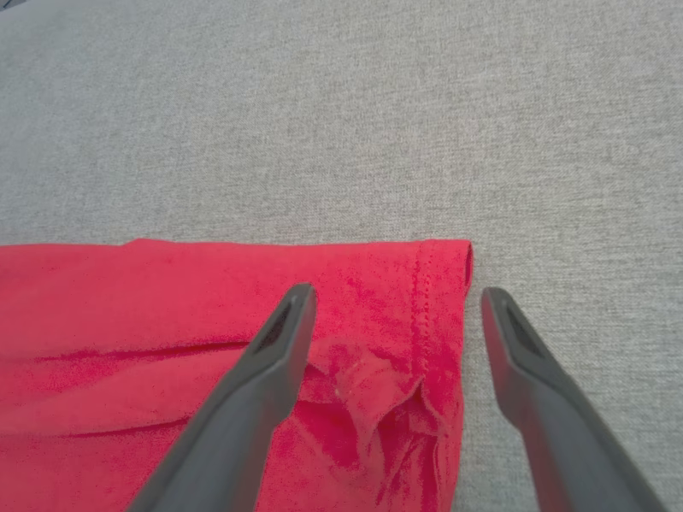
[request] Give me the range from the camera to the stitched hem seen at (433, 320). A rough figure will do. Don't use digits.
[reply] fifteen centimetres
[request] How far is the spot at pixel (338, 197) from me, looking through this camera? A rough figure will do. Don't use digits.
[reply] nineteen centimetres
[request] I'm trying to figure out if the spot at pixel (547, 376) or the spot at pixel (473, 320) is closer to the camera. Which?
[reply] the spot at pixel (547, 376)
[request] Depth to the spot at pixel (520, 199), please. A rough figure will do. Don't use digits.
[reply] sixteen centimetres
